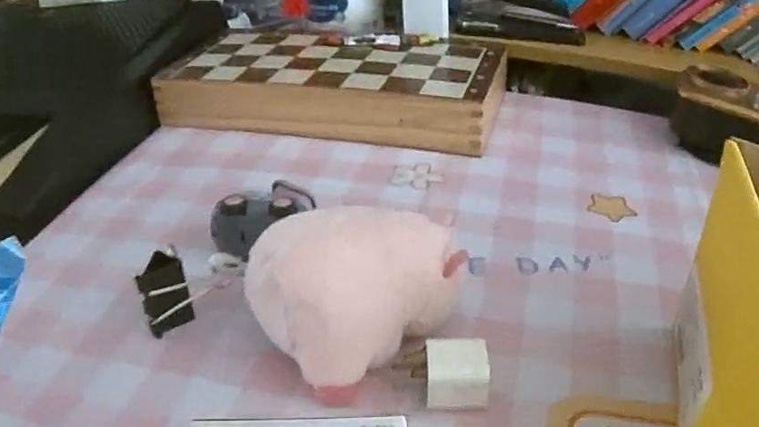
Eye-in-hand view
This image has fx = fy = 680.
**Please work out how wide the pink plush is. Round it.**
10 centimeters.

**Tell me the distance between the camera and the pink plush. Round it.**
30 centimeters.

